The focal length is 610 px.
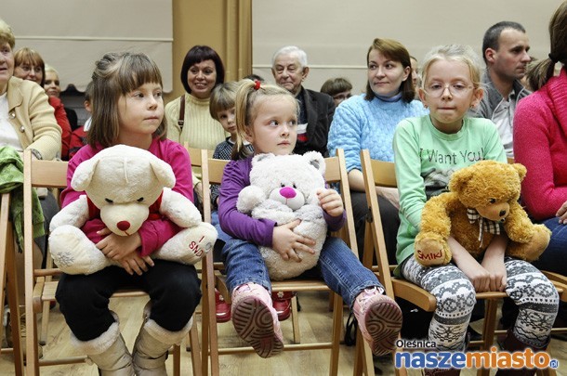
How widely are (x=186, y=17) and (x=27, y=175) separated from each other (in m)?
3.22

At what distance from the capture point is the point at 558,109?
208 centimetres

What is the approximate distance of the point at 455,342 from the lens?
5.45ft

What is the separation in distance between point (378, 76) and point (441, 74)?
0.64 meters

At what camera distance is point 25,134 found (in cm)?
243

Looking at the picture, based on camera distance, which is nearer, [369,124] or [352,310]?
[352,310]

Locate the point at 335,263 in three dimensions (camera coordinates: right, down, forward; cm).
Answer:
(15, 22, 175)

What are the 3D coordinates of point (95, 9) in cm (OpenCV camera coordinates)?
(-143, -136, 466)

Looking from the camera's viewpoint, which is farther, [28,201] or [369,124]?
[369,124]

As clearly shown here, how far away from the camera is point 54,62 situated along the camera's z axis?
462 cm

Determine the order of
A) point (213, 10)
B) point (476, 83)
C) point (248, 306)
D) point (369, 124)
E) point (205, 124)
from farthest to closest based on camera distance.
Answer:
point (213, 10), point (205, 124), point (369, 124), point (476, 83), point (248, 306)

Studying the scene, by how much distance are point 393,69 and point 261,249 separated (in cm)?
118

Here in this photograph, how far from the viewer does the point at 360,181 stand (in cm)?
240

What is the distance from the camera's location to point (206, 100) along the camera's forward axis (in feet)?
10.7

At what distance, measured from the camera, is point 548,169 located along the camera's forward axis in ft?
6.70

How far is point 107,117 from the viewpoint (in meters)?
1.77

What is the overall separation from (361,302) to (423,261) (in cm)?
26

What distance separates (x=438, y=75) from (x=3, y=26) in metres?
1.64

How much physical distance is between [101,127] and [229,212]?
17.6 inches

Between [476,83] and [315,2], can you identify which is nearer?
[476,83]

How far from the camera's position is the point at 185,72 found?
3.31 m

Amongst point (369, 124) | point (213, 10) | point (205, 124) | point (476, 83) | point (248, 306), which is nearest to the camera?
point (248, 306)

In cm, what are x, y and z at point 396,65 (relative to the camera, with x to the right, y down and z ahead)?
(48, -52, 259)
